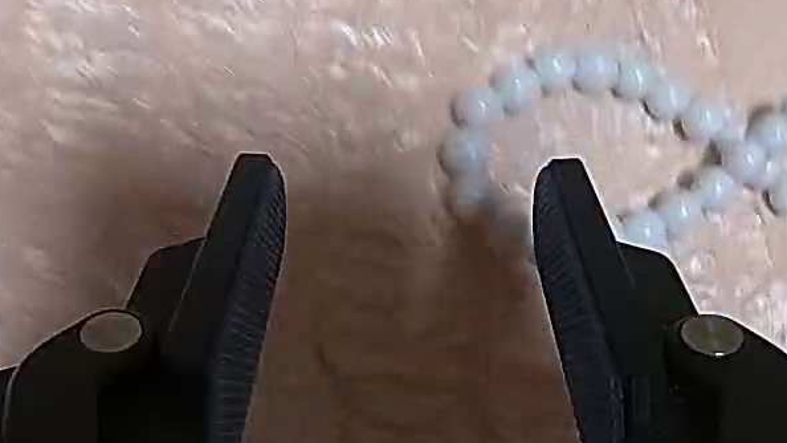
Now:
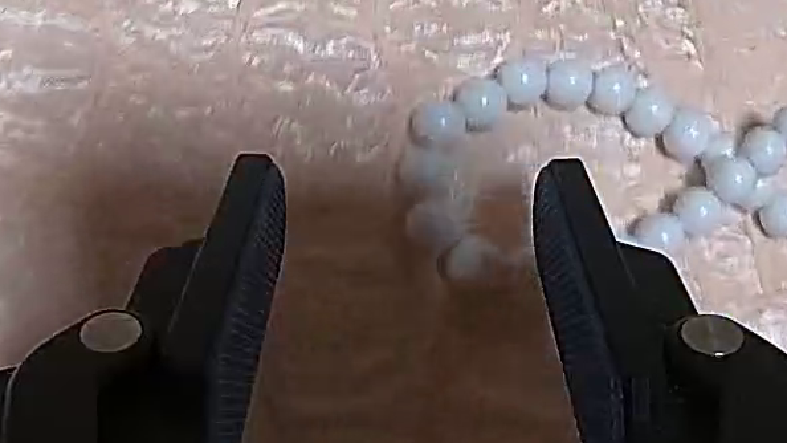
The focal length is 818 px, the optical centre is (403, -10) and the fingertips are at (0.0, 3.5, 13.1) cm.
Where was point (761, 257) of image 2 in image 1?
[770, 234]
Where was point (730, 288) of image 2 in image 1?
[742, 262]
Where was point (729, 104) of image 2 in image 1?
[741, 92]
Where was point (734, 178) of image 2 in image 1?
[746, 159]
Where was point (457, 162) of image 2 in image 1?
[494, 141]
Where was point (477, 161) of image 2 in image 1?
[513, 140]
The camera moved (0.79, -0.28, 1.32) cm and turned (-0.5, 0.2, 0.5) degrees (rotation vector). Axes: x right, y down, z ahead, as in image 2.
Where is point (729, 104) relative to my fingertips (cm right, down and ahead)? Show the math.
Match in image 1: (741, 92)
Lens distortion: large, but it has little effect on this depth
With the camera's turn undone = (741, 92) rotated by (0.5, -0.2, -0.5) degrees = (738, 82)
Parallax in y = 82 - 104 = -22 px
Pixels from centre = 82 - (-10) = 92 px
Depth = (focal length * move down - pixels from centre * move ahead) / parallax = (818 * (-0.28) - 92 * 1.32) / (-22) = (-229.04 - 121.44) / (-22) = -350.48 / (-22) = 15.9 cm
Right of the camera ≈ 6.8 cm
Down from the camera ≈ 2.4 cm
From the fingertips = (right, down, depth) - fingertips = (6.8, 2.4, 15.9) - (0.0, 3.5, 13.1) = (6.8, -1.1, 2.8) cm
Between the fingers? no
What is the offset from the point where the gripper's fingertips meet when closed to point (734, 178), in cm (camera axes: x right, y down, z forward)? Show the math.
Match in image 1: (746, 159)
Lens distortion: large, but it has little effect on this depth
With the camera's turn undone = (746, 159) rotated by (0.5, -0.2, -0.5) degrees = (743, 148)
Parallax in y = 148 - 178 = -30 px
Pixels from centre = 148 - (-10) = 158 px
Depth = (focal length * move down - pixels from centre * move ahead) / parallax = (818 * (-0.28) - 158 * 1.32) / (-30) = (-229.04 - 208.56) / (-30) = -437.6 / (-30) = 14.6 cm
Right of the camera ≈ 6.4 cm
Down from the camera ≈ 3.6 cm
From the fingertips = (right, down, depth) - fingertips = (6.4, 3.6, 14.6) - (0.0, 3.5, 13.1) = (6.4, 0.1, 1.5) cm
Between the fingers? no
